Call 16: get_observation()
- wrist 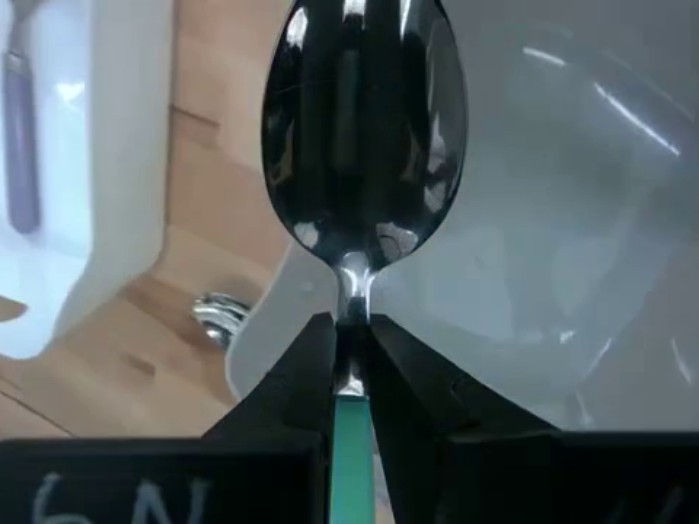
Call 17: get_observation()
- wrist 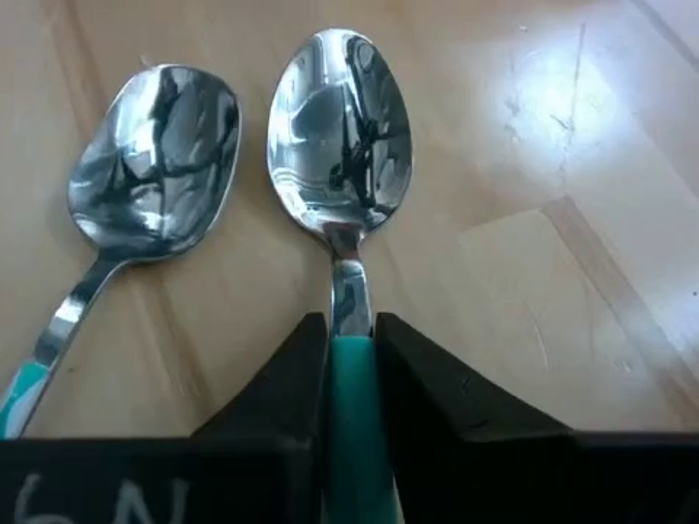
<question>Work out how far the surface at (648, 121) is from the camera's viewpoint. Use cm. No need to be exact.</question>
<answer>Approximately 14 cm.</answer>
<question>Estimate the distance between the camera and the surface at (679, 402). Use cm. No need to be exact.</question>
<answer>Approximately 11 cm.</answer>
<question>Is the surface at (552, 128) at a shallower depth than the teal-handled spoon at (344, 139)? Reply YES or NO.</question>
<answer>NO.</answer>
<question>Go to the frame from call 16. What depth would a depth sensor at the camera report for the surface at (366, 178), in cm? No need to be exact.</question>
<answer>Approximately 9 cm.</answer>
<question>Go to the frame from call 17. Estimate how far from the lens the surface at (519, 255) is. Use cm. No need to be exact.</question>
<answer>Approximately 11 cm.</answer>
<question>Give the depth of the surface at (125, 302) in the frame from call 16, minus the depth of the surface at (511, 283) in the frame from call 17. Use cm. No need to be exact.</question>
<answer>15 cm.</answer>
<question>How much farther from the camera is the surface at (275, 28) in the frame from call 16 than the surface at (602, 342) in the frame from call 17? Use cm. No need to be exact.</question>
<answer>9 cm.</answer>
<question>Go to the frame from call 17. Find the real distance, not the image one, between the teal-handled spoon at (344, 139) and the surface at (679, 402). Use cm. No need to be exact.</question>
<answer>Approximately 9 cm.</answer>
